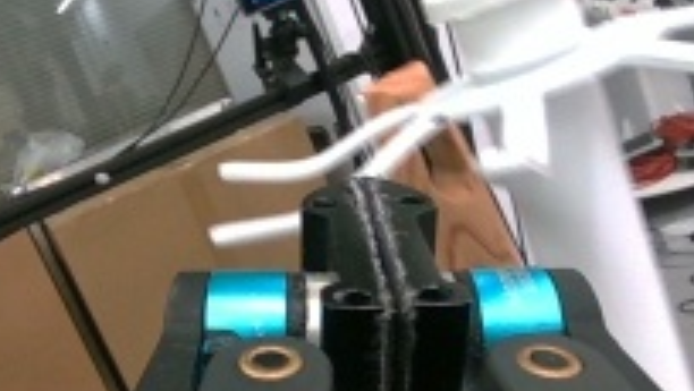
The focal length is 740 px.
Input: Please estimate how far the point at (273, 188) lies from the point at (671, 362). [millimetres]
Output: About 1999 mm
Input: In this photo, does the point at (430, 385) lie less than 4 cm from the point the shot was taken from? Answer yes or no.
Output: No
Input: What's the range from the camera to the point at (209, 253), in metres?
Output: About 1.985 m
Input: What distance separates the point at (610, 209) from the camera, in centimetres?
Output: About 12.2 cm
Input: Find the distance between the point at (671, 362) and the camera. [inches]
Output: About 4.4 in
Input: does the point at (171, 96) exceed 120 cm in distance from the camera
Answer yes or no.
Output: Yes
